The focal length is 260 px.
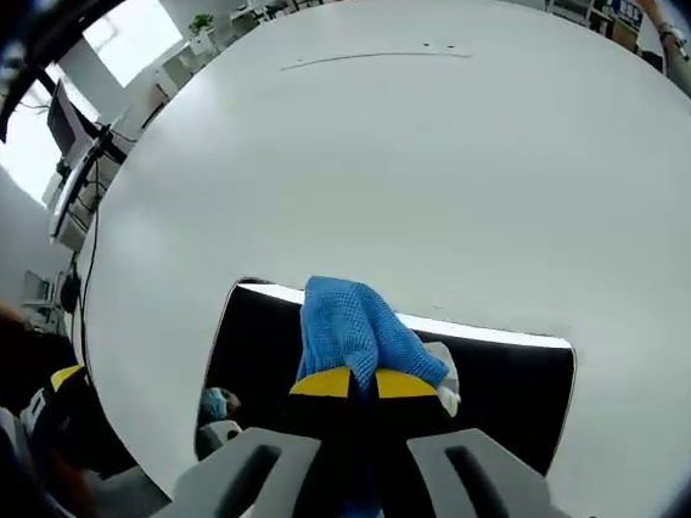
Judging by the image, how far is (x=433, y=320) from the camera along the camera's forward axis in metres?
0.133

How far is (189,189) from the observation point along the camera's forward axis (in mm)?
246

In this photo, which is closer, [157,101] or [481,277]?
[481,277]

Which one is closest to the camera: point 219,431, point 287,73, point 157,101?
point 219,431

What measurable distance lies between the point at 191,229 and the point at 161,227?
0.211 ft

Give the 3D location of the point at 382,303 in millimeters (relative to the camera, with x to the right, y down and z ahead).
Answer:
(18, 21, 121)

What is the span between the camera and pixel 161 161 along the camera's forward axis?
0.310m

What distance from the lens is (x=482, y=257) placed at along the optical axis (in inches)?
5.54

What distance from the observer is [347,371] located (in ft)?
0.320

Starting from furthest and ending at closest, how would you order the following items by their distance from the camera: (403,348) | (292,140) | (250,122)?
(250,122) → (292,140) → (403,348)

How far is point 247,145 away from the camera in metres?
0.243

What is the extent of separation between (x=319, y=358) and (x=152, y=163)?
1.418 feet

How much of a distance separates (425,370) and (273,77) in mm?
412

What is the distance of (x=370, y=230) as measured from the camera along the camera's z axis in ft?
0.548

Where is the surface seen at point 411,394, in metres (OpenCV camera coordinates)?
(0.024, 0.050, 0.082)

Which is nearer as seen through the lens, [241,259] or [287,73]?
[241,259]

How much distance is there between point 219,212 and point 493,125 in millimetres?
261

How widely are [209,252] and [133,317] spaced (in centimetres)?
13.5

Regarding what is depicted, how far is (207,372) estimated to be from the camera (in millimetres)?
155

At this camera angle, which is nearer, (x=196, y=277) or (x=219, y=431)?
(x=219, y=431)

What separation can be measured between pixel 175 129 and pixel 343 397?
494 millimetres

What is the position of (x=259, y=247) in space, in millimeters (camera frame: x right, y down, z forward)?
(-65, -9, 185)

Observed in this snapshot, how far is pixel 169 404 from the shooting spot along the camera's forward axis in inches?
6.13
